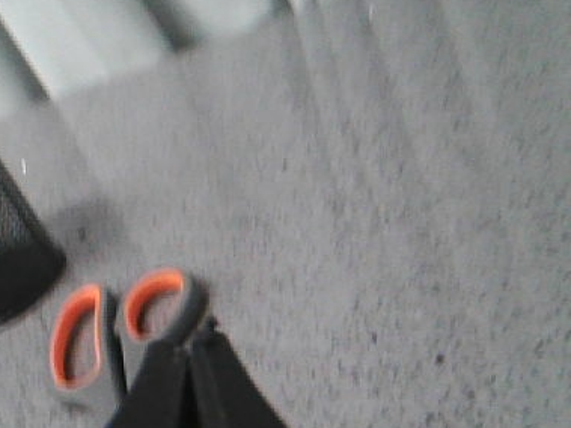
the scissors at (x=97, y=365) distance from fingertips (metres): 0.212
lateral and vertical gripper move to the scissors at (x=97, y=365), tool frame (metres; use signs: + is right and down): [-0.039, 0.113]
